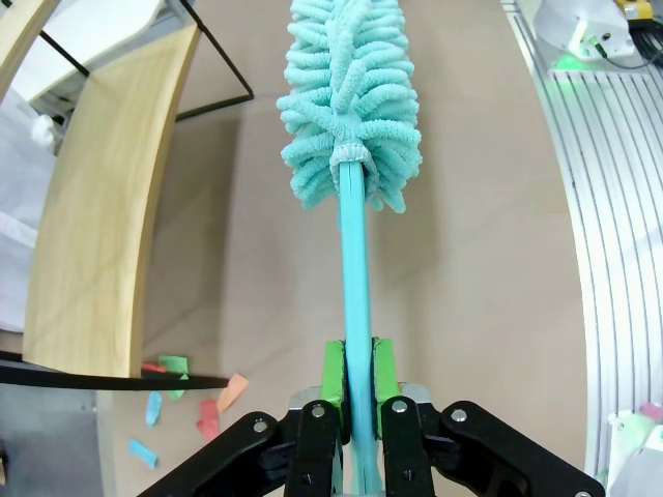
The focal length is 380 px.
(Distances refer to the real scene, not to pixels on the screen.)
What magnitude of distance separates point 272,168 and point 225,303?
18.1cm

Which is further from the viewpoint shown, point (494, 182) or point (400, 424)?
point (494, 182)

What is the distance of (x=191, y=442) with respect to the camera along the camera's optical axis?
39.8 cm

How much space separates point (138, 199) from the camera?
0.305 meters

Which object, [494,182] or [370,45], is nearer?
[370,45]

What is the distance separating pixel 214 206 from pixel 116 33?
715 mm

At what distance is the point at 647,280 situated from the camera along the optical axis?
0.427 m

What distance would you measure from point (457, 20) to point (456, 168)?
0.268 m

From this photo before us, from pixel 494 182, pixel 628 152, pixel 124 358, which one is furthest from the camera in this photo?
pixel 628 152

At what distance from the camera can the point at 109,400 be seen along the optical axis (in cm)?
143.9

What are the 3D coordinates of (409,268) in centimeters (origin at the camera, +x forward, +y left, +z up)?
(39.1, -7.6, -1.4)

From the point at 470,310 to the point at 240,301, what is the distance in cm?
25.7

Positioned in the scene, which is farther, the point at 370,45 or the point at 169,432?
the point at 169,432

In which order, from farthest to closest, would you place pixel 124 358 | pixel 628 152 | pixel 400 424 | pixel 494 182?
pixel 628 152
pixel 494 182
pixel 124 358
pixel 400 424

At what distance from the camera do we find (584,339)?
321mm

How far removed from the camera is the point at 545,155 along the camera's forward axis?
0.384m

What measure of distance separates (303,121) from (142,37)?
0.949 metres

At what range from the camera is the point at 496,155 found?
399 mm

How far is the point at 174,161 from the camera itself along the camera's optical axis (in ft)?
1.731

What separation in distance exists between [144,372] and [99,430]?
1486 millimetres

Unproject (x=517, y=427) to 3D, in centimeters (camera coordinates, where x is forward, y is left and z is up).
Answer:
(31.7, -17.8, -17.0)

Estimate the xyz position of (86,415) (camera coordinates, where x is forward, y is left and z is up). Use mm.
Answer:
(1457, 1246, -797)

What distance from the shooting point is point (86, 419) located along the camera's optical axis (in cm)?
145.1
